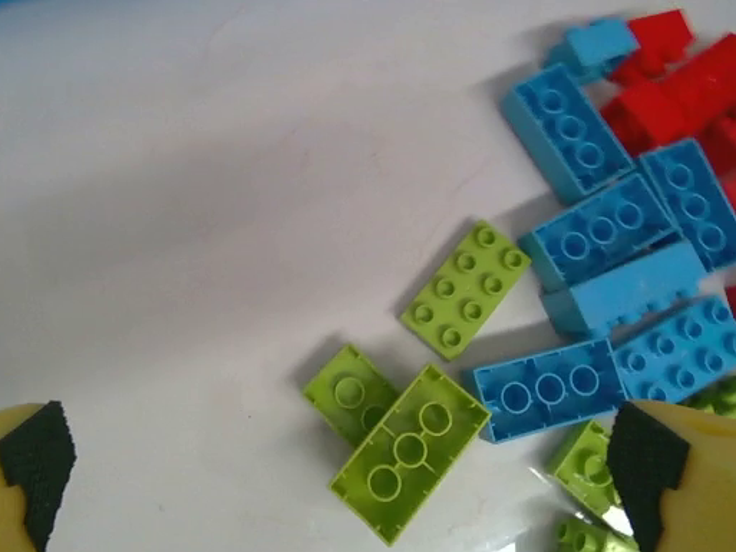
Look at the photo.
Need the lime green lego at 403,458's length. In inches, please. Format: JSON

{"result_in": 2.5}

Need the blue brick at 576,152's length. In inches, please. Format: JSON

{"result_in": 2.5}

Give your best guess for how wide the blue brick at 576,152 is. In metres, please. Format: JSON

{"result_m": 0.037}

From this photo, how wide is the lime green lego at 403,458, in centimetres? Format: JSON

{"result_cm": 3.1}

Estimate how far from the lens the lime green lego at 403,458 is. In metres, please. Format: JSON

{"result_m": 0.223}

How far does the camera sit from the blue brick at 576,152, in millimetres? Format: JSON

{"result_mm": 271}

